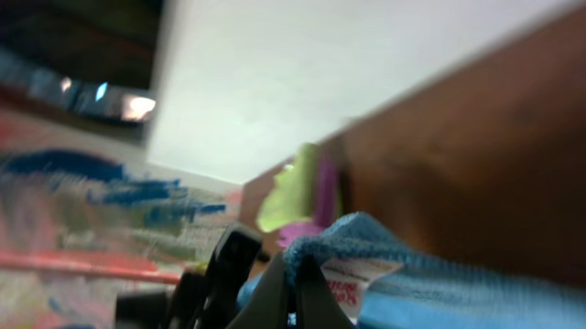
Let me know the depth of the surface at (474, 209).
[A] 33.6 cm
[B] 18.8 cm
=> A
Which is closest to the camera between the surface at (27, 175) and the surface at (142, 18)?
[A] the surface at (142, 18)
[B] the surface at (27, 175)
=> A
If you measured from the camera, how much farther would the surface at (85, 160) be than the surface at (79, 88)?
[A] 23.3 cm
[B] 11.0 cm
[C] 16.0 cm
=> C
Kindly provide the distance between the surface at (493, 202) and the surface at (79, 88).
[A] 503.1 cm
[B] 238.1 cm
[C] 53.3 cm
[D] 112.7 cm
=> D
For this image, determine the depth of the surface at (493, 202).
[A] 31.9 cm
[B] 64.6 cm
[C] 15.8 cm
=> A
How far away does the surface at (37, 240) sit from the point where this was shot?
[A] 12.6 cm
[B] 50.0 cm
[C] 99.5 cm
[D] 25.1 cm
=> C
